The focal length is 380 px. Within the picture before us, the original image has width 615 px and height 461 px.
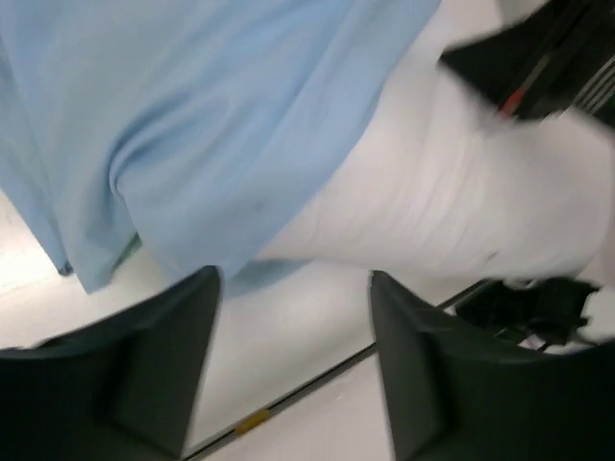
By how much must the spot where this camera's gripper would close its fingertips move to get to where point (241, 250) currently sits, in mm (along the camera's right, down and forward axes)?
(-44, -4, 138)

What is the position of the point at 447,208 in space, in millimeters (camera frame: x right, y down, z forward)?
(127, -23, 341)

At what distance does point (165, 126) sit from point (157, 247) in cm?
9.1

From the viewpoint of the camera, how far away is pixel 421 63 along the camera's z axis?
308 millimetres

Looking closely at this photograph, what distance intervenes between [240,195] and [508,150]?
0.849 feet

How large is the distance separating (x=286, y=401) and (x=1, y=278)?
1.039 feet

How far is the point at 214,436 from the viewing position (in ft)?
1.35

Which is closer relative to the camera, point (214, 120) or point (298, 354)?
point (214, 120)

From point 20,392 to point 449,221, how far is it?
13.56 inches

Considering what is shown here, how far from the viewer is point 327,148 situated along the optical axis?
0.27 metres

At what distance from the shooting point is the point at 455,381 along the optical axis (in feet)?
0.21

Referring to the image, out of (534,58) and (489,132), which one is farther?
(489,132)

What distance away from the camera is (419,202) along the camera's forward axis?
1.069 feet

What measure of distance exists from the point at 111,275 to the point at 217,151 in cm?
20.1

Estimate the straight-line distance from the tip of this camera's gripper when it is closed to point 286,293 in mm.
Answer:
306

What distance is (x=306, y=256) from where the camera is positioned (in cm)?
33.4

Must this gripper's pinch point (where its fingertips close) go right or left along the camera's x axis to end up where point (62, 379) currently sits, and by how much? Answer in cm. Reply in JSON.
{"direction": "left", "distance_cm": 3.1}

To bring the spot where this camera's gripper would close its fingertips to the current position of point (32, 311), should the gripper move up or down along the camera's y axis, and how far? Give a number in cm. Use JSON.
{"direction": "down", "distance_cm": 5.5}

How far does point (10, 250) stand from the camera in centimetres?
33.6

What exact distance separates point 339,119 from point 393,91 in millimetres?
59

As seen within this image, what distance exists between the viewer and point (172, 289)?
0.12 m

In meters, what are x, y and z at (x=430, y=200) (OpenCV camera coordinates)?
(0.108, -0.030, 0.330)

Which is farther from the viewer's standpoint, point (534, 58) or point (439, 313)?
point (534, 58)

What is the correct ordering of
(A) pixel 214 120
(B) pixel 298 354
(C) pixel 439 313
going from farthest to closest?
(B) pixel 298 354 → (A) pixel 214 120 → (C) pixel 439 313

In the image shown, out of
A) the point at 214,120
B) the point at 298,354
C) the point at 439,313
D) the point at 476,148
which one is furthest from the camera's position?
the point at 298,354

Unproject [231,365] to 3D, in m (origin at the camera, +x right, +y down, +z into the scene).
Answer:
(-0.085, 0.147, 0.420)

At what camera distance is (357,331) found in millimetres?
491
